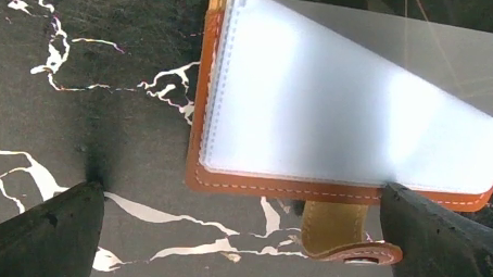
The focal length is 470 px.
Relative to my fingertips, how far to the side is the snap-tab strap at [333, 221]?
30 millimetres right
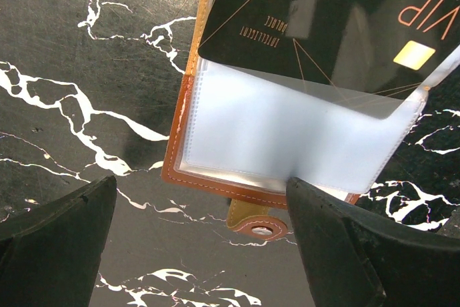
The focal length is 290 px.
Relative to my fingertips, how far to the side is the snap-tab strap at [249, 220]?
27 millimetres right
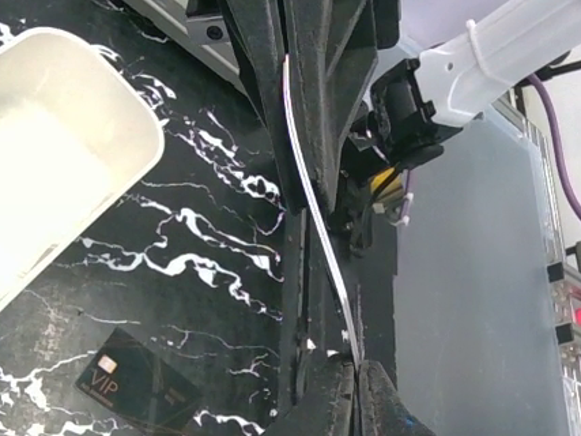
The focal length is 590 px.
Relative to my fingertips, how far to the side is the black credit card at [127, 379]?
164 millimetres left
